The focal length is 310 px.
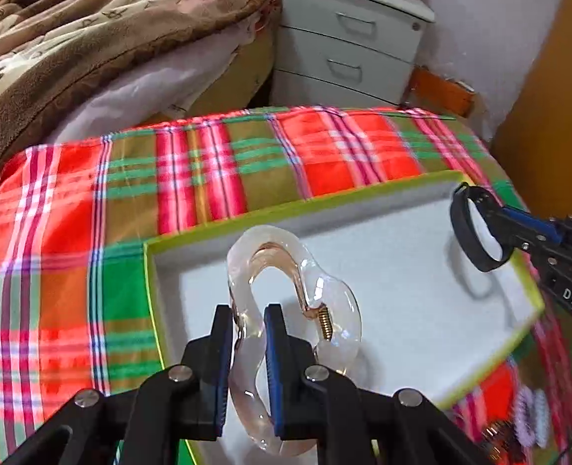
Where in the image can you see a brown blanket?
(2, 81)

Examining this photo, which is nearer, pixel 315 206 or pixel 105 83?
pixel 315 206

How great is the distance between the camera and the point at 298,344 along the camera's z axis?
9.4 centimetres

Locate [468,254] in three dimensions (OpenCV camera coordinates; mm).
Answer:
(125, 14, 182)

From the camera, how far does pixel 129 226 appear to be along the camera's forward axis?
0.202 metres

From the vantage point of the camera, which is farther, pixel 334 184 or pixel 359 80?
pixel 359 80

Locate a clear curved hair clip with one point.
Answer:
(301, 275)

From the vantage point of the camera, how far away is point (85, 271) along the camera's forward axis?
0.176 metres

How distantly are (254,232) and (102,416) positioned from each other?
3.74 inches

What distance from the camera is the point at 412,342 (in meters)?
0.190

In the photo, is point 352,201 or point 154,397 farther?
point 352,201

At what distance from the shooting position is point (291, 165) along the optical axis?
0.247 meters

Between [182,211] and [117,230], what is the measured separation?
0.169 ft

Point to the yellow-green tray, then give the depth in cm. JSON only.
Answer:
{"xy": [151, 290], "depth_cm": 15.3}

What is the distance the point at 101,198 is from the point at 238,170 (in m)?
0.112

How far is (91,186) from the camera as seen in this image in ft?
0.681

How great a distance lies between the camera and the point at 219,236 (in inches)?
7.33

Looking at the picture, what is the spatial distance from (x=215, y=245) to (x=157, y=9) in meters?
0.509

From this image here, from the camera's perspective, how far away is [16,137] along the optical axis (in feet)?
0.819

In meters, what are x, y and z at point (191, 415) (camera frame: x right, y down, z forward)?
(-0.023, 0.047, 0.065)
